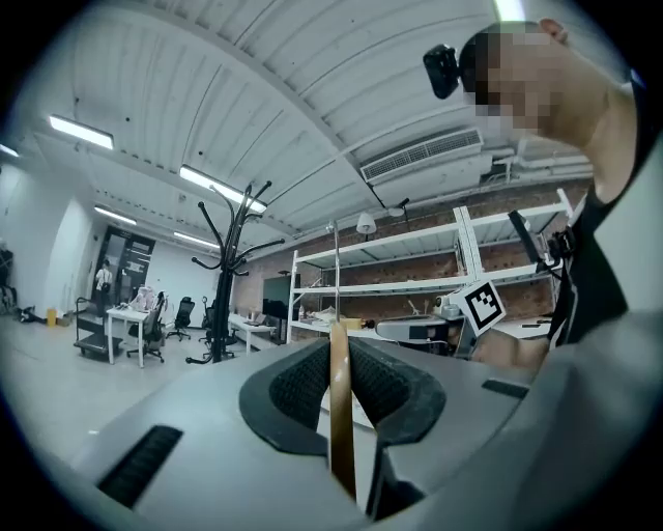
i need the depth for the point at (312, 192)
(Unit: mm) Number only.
2269
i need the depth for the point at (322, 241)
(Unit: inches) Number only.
114.1
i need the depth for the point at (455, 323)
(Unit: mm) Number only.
188
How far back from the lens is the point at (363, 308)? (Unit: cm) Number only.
205.8
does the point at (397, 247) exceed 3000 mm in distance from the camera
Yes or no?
No.
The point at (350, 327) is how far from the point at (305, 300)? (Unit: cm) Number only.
144.7
